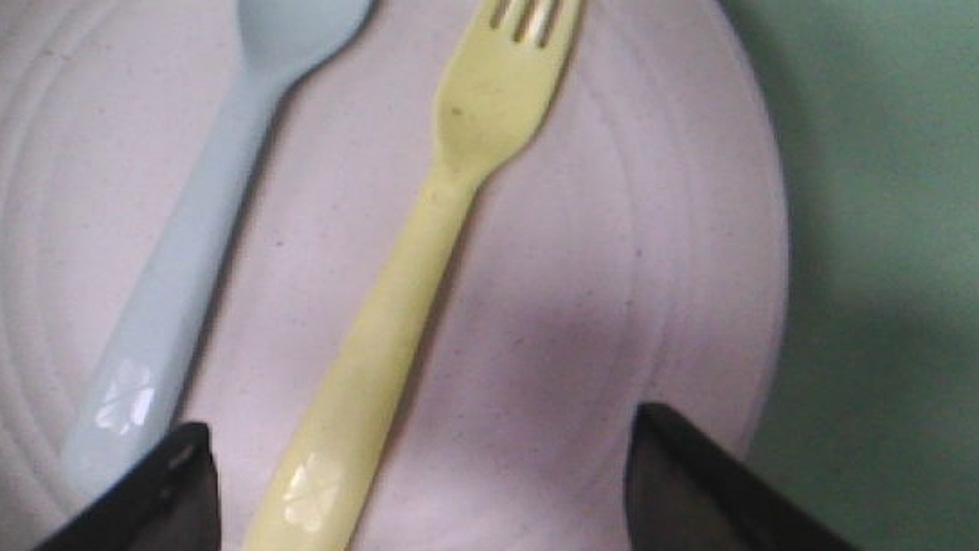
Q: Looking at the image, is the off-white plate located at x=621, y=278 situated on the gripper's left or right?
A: It's right for the off-white plate located at x=621, y=278.
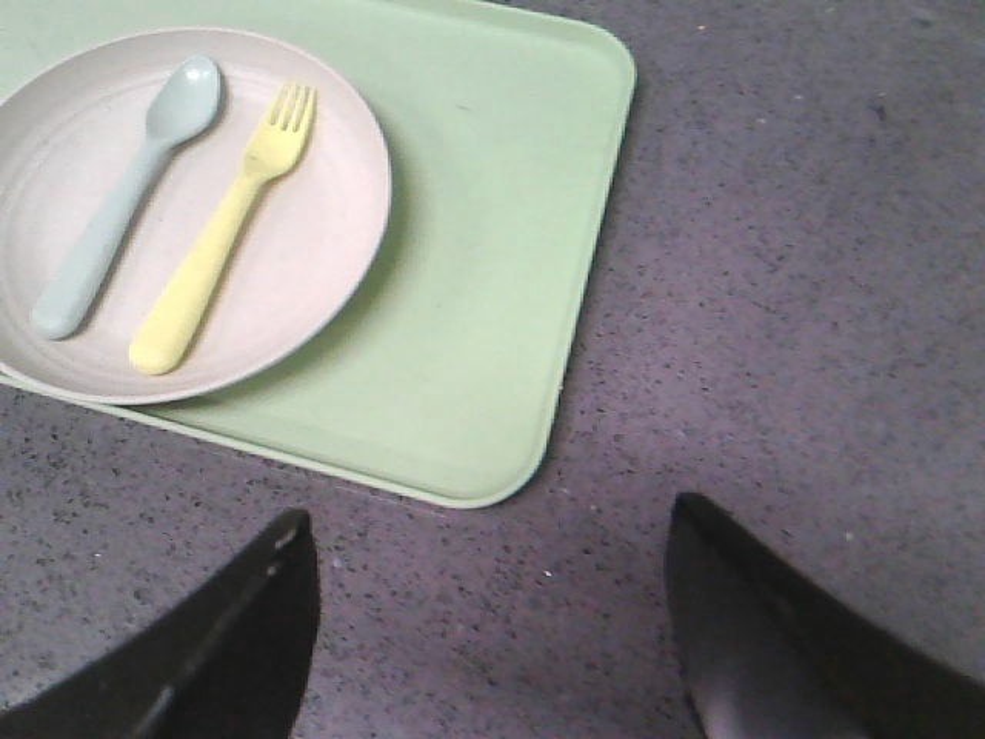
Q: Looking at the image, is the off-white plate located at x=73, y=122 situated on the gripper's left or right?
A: It's left for the off-white plate located at x=73, y=122.
